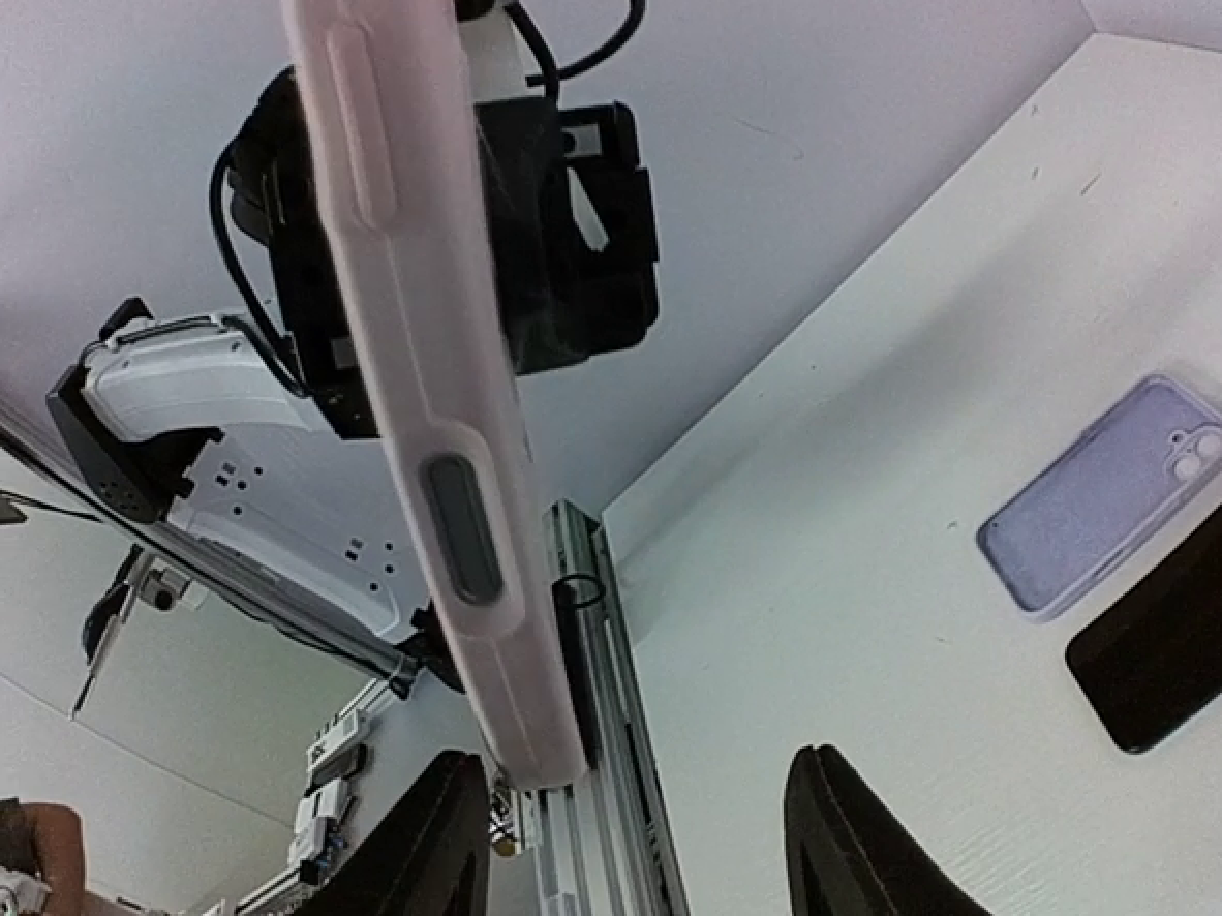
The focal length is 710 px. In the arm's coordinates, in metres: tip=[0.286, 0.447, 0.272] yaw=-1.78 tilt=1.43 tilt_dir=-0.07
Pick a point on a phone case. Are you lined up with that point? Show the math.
Phone case: pixel (1146, 458)
Where the gripper would land if it went straight down: (638, 786)
Offset right in the image ≈ 0.121 m
Offset up in the image ≈ 0.192 m
Image right, in the arm's axes = (cos(yaw), sin(yaw)) = (cos(-1.78), sin(-1.78)) = (-0.208, -0.978)
Image up, in the arm's axes = (-sin(yaw), cos(yaw)) = (0.978, -0.208)
Move = offset right × image right + offset up × image up = 0.121 × (-0.208, -0.978) + 0.192 × (0.978, -0.208) = (0.163, -0.158) m
Goal = tip + move = (0.286, 0.447) + (0.163, -0.158) = (0.449, 0.289) m
Length of the move = √(0.163² + (-0.158)²) = 0.227 m
Lined up (within 0.02 m)? 0.227 ≥ 0.02, so no
